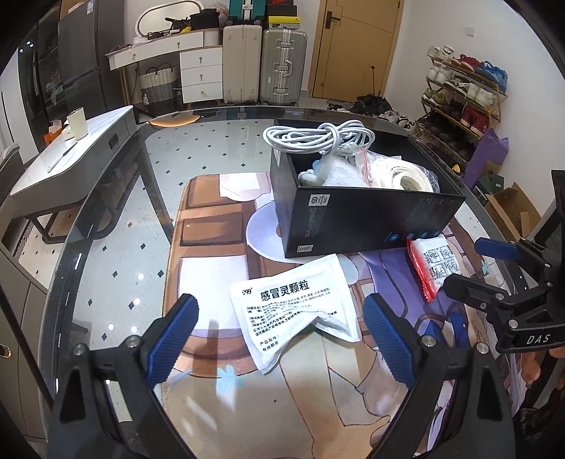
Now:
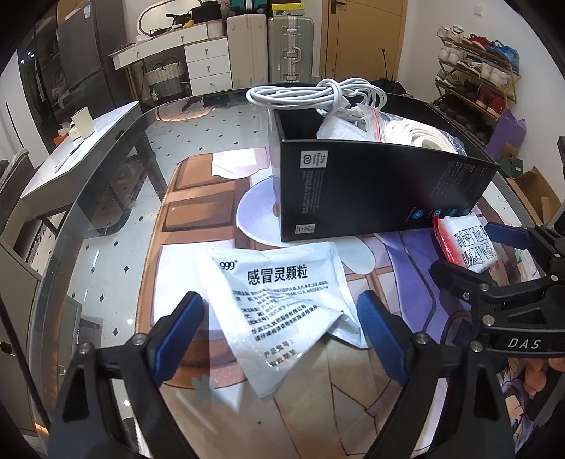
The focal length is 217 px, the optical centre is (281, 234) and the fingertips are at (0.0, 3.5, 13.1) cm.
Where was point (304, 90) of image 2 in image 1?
[309, 134]
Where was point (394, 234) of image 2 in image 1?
[374, 253]
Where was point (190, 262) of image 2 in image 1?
[209, 273]
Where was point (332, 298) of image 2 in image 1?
[330, 303]
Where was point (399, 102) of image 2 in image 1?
[384, 136]
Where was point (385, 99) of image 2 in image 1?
[373, 137]
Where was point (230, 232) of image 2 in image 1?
[242, 249]
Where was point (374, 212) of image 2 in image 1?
[359, 236]
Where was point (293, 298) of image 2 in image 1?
[295, 305]
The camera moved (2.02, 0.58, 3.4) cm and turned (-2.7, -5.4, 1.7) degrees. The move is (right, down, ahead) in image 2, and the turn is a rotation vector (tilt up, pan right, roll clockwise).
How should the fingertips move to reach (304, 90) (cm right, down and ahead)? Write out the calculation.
In image 1: (309, 134)
Lens distortion: too large to triangulate
Depth by eye ≈ 12.5 cm
Right of the camera ≈ 1.6 cm
Down from the camera ≈ -9.9 cm
From the fingertips = (right, down, depth) - fingertips = (1.6, -9.9, 12.5) - (0.0, 3.5, 13.1) = (1.6, -13.4, -0.6) cm
Between the fingers? no
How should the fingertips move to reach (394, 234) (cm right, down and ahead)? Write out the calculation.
In image 1: (374, 253)
Lens distortion: too large to triangulate
Depth by eye ≈ 14.8 cm
Right of the camera ≈ 8.5 cm
Down from the camera ≈ 0.0 cm
From the fingertips = (right, down, depth) - fingertips = (8.5, 0.0, 14.8) - (0.0, 3.5, 13.1) = (8.5, -3.5, 1.7) cm
Between the fingers? no
